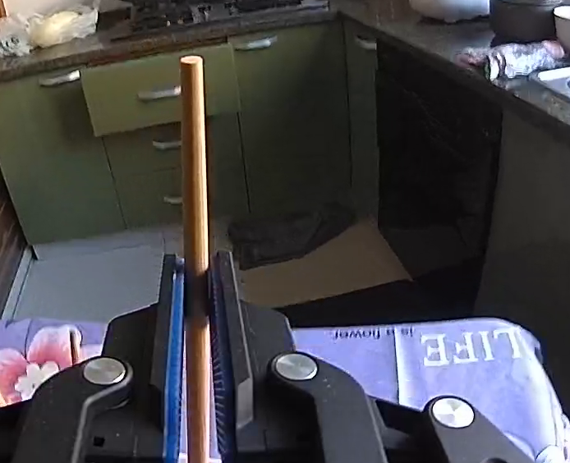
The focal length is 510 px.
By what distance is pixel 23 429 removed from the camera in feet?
0.210

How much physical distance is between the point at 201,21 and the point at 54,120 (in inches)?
23.34

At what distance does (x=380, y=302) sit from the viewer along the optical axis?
1.572 meters

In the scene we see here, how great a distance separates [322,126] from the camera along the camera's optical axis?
176.9cm

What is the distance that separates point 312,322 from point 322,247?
0.375 m

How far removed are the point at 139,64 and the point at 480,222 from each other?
1054 mm

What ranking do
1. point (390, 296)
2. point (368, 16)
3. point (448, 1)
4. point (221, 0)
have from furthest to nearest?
point (221, 0)
point (390, 296)
point (368, 16)
point (448, 1)

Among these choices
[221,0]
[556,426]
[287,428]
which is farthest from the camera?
[221,0]

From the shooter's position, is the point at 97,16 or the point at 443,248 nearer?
the point at 443,248

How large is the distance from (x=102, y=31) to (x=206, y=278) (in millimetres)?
1784

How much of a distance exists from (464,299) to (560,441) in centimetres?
84.3

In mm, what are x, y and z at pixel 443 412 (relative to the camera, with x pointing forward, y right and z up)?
(76, 26, -30)

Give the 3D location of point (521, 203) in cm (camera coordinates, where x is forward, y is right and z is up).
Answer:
(87.7, 44.7, 3.7)

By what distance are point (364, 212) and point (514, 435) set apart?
1522mm

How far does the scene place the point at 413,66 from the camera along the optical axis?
116.9 cm

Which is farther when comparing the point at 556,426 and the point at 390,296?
the point at 390,296

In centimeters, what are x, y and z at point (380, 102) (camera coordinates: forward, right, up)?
(142.8, 28.6, 36.5)

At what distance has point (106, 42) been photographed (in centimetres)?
149.8

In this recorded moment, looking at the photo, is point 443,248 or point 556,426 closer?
point 556,426

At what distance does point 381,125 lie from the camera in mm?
1475

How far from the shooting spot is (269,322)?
0.331 ft

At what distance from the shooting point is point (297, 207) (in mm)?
1954

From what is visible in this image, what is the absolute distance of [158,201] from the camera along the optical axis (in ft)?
5.907
